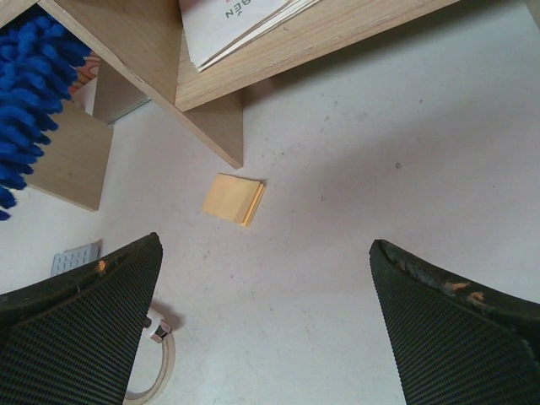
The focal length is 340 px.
- Estimate the true distance between the spot at 533,194 and the spot at 69,291.
- 31.1 cm
- What is the true 3D distance from the spot at 339,203 to the spot at 214,35?
- 19.1 cm
- I'm trying to figure out if the spot at 448,93 or the spot at 69,291 is closer to the camera. Which?
- The spot at 69,291
- Guess how far the spot at 45,51 is from the lens.
- 22.4 cm
- I want to know how far the spot at 214,35 is from the camera.
- 28.7 cm
